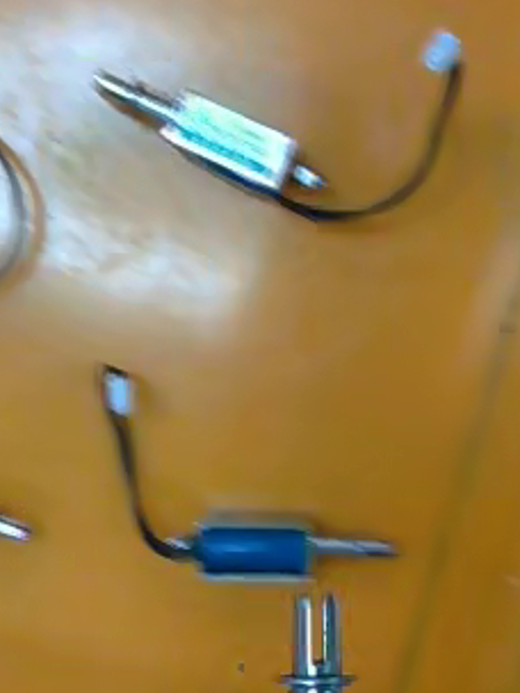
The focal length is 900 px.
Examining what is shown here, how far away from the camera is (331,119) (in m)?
0.241

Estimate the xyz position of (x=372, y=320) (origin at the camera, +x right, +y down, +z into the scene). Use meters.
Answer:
(0.030, -0.006, 0.241)

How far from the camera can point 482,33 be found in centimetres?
23.8

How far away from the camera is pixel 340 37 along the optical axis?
9.48 inches

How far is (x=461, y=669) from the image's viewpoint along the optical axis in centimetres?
19.8

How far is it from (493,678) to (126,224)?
14.7 centimetres

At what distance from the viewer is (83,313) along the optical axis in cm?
24.7

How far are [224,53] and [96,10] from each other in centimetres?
3.4

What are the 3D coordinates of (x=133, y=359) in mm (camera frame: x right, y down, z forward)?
(-34, 4, 246)

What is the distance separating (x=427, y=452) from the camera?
0.788 ft

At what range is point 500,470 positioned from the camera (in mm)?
212

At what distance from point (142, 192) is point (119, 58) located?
34 mm

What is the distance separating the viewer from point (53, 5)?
246 mm

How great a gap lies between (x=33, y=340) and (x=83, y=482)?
4.0 centimetres

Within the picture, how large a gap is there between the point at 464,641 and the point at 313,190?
0.398 ft

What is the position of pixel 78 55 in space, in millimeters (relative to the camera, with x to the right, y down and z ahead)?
(-46, -73, 246)

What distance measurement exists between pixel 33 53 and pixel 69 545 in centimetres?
12.9

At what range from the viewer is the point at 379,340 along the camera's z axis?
24.1 centimetres
